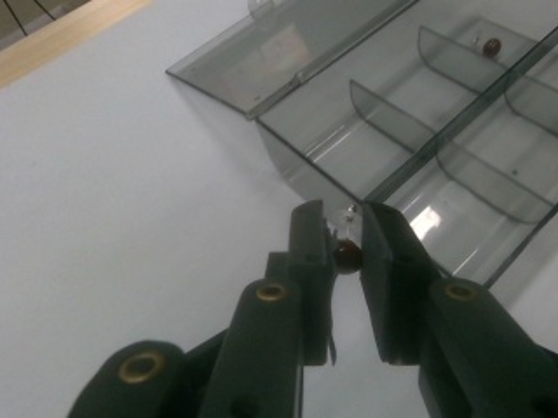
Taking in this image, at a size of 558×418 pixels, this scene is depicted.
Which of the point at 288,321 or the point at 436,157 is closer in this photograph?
the point at 288,321

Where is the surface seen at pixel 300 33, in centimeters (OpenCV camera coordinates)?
(1.6, -12.7, 27.4)

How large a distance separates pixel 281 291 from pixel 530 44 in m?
0.25

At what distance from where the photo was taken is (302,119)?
9.08 inches

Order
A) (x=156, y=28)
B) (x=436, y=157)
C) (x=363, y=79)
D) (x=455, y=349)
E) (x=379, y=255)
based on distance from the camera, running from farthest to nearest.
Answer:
(x=156, y=28)
(x=363, y=79)
(x=436, y=157)
(x=379, y=255)
(x=455, y=349)

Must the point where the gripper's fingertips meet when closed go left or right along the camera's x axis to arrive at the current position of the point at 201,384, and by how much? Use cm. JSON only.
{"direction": "left", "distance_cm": 3.0}

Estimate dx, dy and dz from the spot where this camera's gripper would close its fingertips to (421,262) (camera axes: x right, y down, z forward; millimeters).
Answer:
(11, 3, -38)

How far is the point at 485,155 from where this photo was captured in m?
0.19

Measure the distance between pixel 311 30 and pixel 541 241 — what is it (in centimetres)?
20.5

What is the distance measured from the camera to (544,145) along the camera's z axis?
18.9 cm

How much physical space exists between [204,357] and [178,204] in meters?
0.16

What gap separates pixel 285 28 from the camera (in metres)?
0.28

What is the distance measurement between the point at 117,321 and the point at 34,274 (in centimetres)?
6.2

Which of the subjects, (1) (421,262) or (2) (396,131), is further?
(2) (396,131)

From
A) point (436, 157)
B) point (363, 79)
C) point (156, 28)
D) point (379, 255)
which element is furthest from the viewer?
point (156, 28)

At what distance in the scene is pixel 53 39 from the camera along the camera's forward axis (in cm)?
37.0

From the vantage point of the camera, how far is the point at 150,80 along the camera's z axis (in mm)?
277

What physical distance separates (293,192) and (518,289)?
0.383ft

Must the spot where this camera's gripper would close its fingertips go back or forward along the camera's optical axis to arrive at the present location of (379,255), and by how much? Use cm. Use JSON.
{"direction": "back", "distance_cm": 2.9}

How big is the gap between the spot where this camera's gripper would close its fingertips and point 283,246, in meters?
0.08

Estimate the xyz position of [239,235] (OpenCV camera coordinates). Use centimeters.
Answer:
(-2.0, 1.4, 19.9)

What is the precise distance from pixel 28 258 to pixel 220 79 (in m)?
0.16

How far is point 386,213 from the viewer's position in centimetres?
9.7

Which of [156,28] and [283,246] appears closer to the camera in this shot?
[283,246]

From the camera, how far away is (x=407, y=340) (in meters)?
0.08

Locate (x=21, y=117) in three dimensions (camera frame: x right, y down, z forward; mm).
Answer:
(-183, -65, 282)

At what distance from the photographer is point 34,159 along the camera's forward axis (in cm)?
25.9
